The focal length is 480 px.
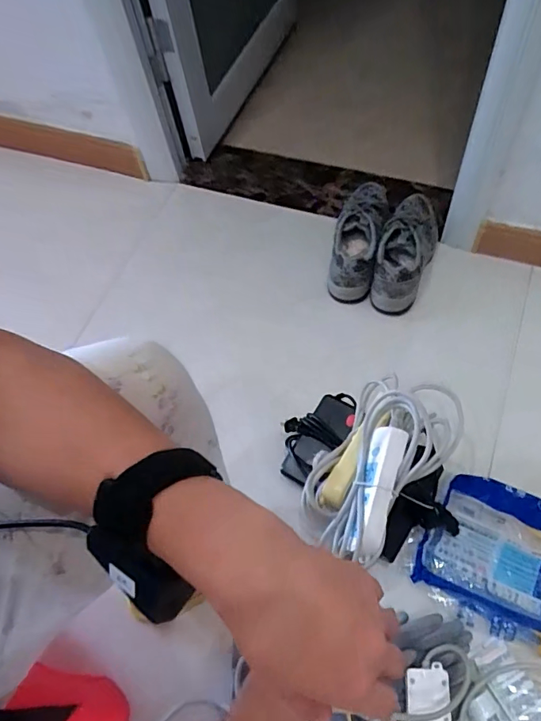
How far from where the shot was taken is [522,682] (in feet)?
1.81

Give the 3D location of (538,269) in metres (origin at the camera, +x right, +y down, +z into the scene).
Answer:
(0.553, -0.181, 0.977)

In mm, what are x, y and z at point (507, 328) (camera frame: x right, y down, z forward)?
(451, -57, 887)

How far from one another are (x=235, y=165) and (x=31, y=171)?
1.919 feet

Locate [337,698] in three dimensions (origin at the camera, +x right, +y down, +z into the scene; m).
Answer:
(0.034, 0.173, 0.217)

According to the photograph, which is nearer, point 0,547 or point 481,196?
point 0,547

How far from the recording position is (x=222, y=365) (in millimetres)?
1065

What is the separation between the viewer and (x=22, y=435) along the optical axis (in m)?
0.27

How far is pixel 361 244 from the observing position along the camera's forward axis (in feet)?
3.13

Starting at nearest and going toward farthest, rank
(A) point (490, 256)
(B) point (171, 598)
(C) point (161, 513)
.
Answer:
(C) point (161, 513)
(B) point (171, 598)
(A) point (490, 256)

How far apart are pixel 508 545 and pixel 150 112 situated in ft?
3.78

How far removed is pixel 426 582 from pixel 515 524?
0.17m

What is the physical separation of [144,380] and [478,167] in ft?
2.64

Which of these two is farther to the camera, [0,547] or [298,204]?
[298,204]

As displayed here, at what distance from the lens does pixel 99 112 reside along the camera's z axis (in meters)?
1.24

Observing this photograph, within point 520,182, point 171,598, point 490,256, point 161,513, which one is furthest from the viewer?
point 490,256

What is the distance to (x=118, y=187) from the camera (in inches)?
51.94

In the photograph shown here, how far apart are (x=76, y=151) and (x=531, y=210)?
1059 millimetres

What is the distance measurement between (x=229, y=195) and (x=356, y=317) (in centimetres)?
46.4

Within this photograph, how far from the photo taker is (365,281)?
930 millimetres

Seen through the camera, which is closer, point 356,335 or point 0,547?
point 0,547

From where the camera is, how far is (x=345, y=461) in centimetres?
66.0

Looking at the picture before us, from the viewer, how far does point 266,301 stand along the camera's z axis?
3.590ft
